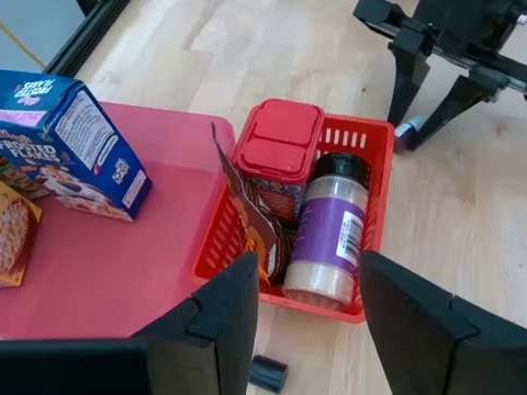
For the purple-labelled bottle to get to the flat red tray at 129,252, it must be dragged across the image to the left.
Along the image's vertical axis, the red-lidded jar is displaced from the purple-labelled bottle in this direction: up.
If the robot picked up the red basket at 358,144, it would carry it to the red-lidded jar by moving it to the left in the frame.
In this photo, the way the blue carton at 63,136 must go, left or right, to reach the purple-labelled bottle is right.
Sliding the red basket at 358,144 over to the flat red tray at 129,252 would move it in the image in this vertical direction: down.
